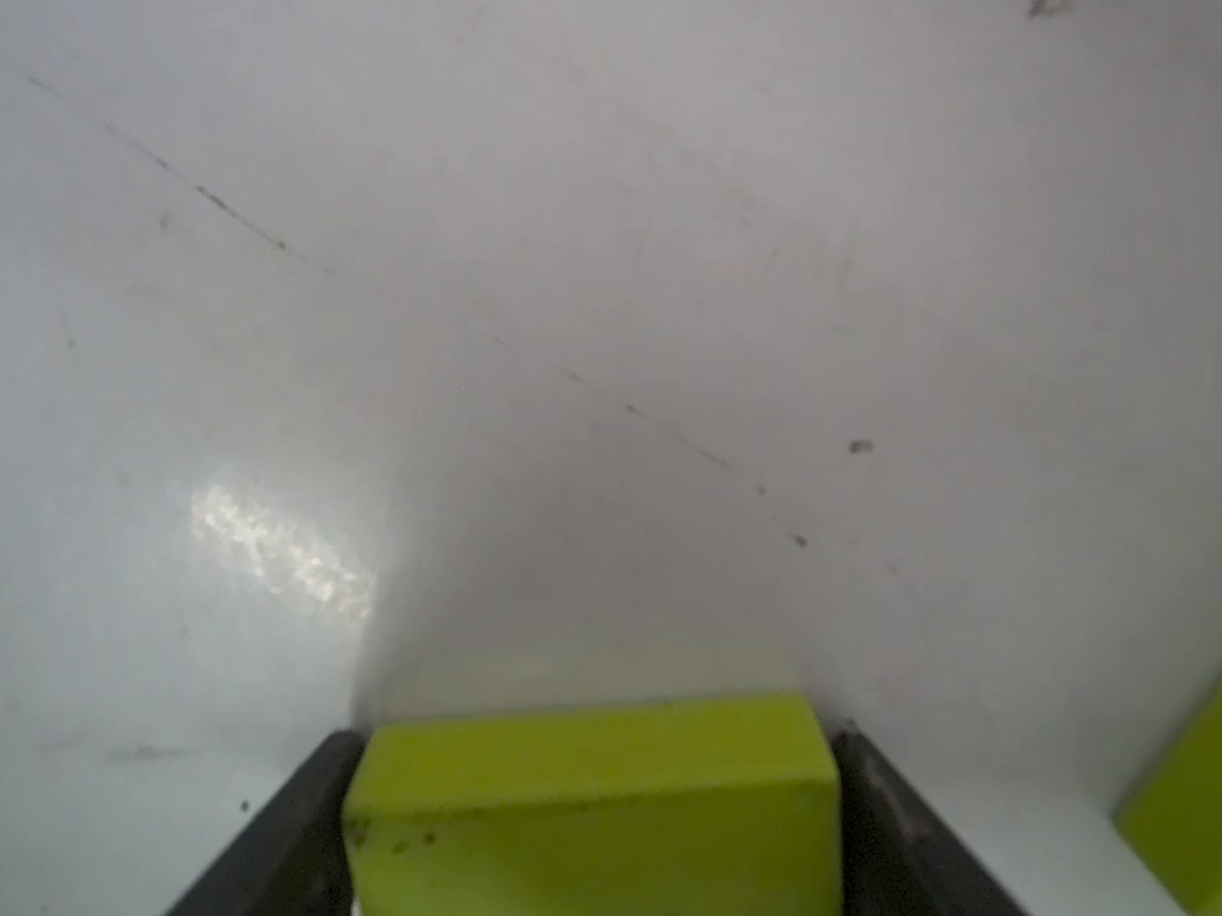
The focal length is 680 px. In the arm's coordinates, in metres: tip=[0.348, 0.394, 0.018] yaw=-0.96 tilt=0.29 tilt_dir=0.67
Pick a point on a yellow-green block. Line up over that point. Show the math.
Yellow-green block: pixel (578, 852)
Going straight down, the gripper lands at: (586, 772)
Error right in the picture ≈ -0.001 m
Error up in the picture ≈ 0.001 m
Picture right, in the arm's axes = (cos(yaw), sin(yaw)) = (cos(-0.96), sin(-0.96)) = (0.574, -0.819)
Picture up, in the arm's axes = (-sin(yaw), cos(yaw)) = (0.819, 0.574)
Move = error right × picture right + error up × picture up = -0.001 × (0.574, -0.819) + 0.001 × (0.819, 0.574) = (0.000, 0.001) m
Target = tip + move = (0.348, 0.394) + (0.000, 0.001) = (0.348, 0.395) m
Length of the move = √(0.000² + 0.001²) = 0.001 m
Already lined up (within 0.02 m)? 0.001 < 0.02, so yes
